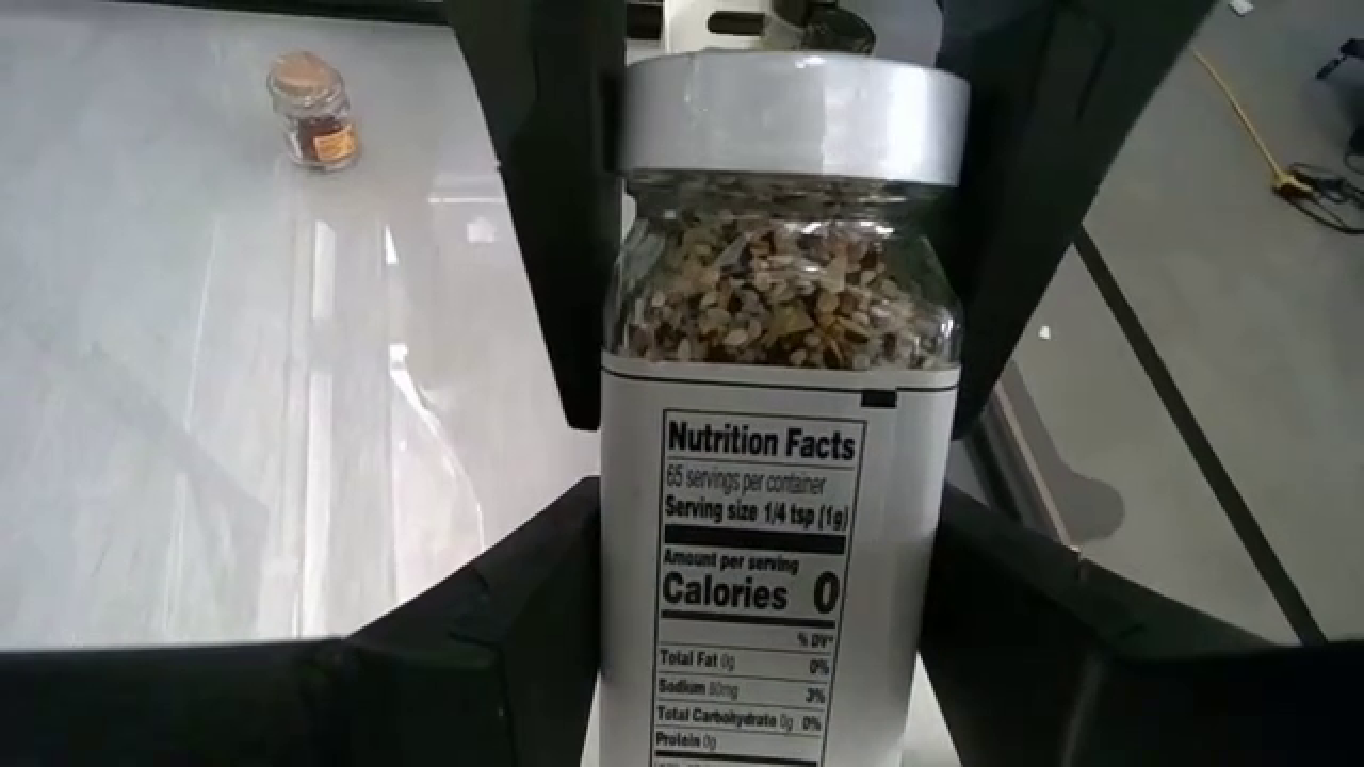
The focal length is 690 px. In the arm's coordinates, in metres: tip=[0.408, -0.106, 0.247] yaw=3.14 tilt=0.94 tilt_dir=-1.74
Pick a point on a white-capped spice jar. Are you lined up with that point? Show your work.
White-capped spice jar: pixel (778, 320)
Where the gripper would land, going straight down: (764, 503)
Offset right in the picture ≈ -0.010 m, ignoring height (the point only appears right of the landing spot because of the viewpoint)
Offset up in the picture ≈ 0.005 m
Picture right, in the arm's axes = (cos(yaw), sin(yaw)) = (cos(3.14), sin(3.14)) = (-1.000, 0.002)
Picture up, in the arm's axes = (-sin(yaw), cos(yaw)) = (-0.002, -1.000)
Move = offset right × picture right + offset up × picture up = -0.010 × (-1.000, 0.002) + 0.005 × (-0.002, -1.000) = (0.010, -0.005) m
New position = tip + move = (0.408, -0.106) + (0.010, -0.005) = (0.418, -0.111) m
Distance to move = √(0.010² + (-0.005)²) = 0.011 m
Lined up (within 0.02 m)? 0.011 < 0.02, so yes
